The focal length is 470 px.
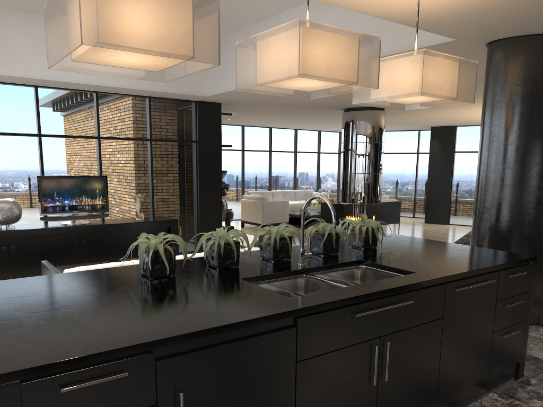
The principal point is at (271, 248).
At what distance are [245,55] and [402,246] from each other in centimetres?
174

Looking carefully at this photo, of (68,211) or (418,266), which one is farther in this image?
(68,211)

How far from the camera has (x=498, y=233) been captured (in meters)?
4.26

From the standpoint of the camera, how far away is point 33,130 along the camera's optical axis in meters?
6.91

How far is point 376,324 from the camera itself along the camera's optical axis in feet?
7.27

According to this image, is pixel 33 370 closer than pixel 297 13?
Yes

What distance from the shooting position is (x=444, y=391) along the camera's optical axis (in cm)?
266

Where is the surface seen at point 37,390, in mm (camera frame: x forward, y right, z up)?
(1358, -678, -414)

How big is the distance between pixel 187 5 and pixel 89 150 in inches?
244

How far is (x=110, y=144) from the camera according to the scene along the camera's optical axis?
7583 mm

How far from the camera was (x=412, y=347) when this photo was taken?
7.92 ft

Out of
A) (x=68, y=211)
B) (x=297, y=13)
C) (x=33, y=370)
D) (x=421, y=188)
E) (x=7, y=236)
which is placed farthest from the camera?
(x=421, y=188)

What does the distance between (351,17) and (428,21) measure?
1.67 meters

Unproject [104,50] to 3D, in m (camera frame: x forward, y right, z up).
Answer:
(1.80, -0.64, 0.76)

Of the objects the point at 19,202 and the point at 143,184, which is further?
the point at 143,184

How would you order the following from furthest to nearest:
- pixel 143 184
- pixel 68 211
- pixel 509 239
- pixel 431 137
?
1. pixel 431 137
2. pixel 143 184
3. pixel 68 211
4. pixel 509 239

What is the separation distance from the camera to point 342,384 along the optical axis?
214 cm

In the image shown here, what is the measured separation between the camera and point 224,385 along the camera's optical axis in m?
1.75

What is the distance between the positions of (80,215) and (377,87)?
18.7ft

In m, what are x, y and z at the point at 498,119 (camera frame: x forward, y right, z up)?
(4.15, 2.01, 1.14)

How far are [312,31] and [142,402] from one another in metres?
1.74

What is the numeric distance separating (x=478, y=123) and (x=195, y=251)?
37.6 feet

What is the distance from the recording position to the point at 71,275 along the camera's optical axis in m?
2.43
